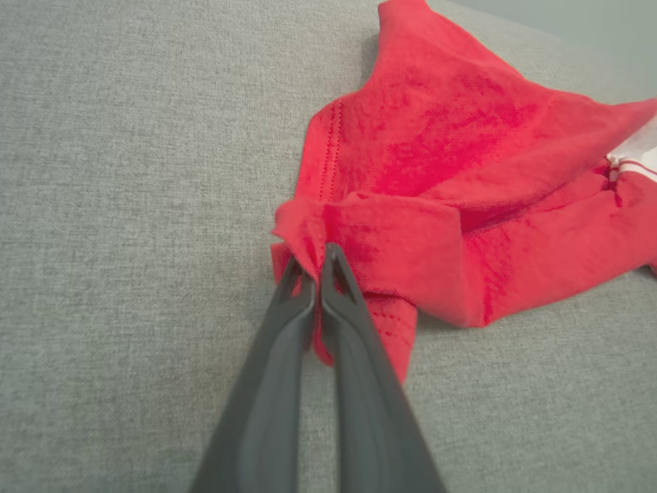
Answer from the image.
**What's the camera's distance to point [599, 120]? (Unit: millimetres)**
206 mm

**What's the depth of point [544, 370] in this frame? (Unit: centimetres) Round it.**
16 cm

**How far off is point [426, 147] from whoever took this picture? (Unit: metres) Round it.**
0.17 m

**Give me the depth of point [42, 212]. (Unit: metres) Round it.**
0.11 m

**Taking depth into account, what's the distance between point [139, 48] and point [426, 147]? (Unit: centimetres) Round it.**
16 cm

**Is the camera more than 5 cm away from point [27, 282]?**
yes

